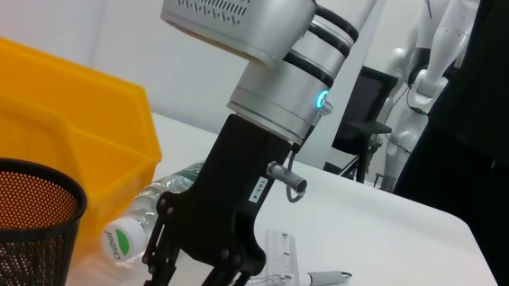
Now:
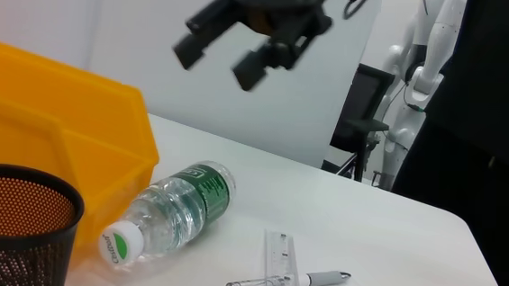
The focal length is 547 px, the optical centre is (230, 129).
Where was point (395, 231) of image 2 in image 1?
[397, 232]
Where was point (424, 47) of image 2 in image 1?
[428, 50]
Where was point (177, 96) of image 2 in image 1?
[180, 96]
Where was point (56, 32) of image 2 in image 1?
[60, 30]
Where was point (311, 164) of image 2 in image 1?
[313, 165]
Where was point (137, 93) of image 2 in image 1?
[141, 90]
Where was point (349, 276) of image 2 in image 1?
[349, 276]
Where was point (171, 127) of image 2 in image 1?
[174, 126]
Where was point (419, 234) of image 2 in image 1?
[420, 235]
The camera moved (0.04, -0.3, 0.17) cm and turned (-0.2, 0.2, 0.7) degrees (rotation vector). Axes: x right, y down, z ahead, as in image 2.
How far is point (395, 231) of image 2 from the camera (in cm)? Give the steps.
Match in image 1: (397, 232)
Lens distortion: small
With the camera's turn undone = (397, 232) rotated by (0.2, -0.2, -0.7) degrees = (396, 228)
Disparity in y = 228 - 231 = -3 px, too small to triangulate
Depth by eye ≈ 66.8 cm
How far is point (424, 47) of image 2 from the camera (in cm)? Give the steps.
Match in image 1: (428, 50)
Lens distortion: small
With the camera's turn undone = (428, 50) rotated by (0.2, -0.2, -0.7) degrees = (425, 46)
Disparity in x = 425 - 424 = 1 px, too small to triangulate
Depth by eye ≈ 191.0 cm
